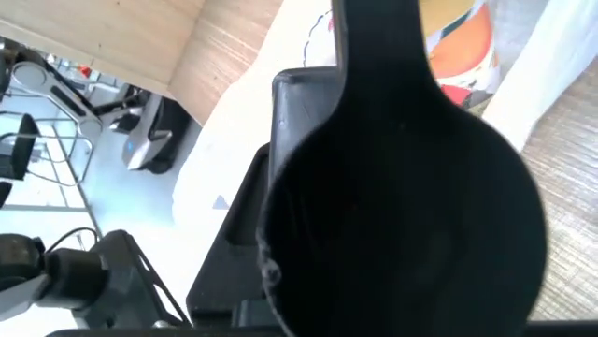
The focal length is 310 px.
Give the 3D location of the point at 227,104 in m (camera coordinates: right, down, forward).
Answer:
(-0.049, -0.044, 0.213)

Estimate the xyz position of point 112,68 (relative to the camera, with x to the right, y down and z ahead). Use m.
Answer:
(-0.286, -0.152, 0.468)

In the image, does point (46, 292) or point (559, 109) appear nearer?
point (559, 109)

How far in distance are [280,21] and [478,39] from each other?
131mm

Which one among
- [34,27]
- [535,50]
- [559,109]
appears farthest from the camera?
[34,27]

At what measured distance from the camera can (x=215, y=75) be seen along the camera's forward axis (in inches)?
18.24

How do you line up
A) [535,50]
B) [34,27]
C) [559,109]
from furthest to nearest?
[34,27]
[559,109]
[535,50]

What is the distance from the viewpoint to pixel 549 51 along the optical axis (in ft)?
0.468

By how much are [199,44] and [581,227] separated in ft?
1.707

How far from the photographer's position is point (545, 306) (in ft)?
0.615

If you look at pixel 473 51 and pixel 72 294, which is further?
pixel 72 294

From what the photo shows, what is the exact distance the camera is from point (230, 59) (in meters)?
0.450

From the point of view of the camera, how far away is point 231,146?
0.713 feet

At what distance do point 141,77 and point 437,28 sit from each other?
1.617 ft

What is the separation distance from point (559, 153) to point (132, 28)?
0.527 m

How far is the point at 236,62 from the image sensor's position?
1.443 ft

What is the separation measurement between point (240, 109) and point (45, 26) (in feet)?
1.207

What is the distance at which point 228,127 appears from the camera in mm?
210

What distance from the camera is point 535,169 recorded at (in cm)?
20.3

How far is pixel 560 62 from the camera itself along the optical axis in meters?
0.148

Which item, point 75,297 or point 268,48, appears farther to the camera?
point 75,297

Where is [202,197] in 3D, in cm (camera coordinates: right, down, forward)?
(-6.4, 2.1, 20.6)

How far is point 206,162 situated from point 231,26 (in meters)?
0.340
